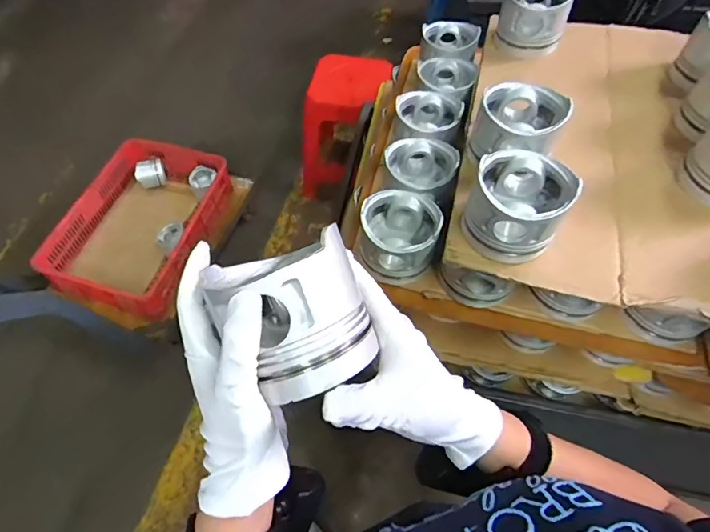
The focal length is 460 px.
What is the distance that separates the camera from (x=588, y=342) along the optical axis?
2.024ft

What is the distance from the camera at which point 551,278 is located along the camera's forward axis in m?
0.53

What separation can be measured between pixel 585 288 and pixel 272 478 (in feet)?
1.32

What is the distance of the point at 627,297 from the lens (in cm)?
52.5

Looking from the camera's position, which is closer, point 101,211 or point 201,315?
point 201,315

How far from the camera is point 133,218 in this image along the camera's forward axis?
62.77 inches

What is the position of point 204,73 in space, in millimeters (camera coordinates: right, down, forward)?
(-839, -1075, 2490)

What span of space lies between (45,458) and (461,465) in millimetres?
1930

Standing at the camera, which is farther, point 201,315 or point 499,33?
point 499,33

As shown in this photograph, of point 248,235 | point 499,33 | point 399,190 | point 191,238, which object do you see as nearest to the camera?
point 399,190

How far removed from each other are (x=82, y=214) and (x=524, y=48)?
1.43 meters

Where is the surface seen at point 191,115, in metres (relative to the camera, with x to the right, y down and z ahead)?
(-0.924, -0.851, 2.528)

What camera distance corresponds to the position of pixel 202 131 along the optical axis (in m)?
2.58

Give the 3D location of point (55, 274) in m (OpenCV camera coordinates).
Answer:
(-0.922, 0.027, 1.364)

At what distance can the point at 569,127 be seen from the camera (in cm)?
61.7

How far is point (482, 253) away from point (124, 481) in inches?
75.08

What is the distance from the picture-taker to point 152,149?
1.63 meters

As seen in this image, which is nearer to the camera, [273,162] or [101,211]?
[101,211]

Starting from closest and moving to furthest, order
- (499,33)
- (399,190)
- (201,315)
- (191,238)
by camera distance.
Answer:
(201,315) < (399,190) < (499,33) < (191,238)

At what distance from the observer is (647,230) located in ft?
1.93

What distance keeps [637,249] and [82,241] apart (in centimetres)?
156.2

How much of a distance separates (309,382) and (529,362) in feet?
1.55

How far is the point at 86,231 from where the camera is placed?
151.1 cm
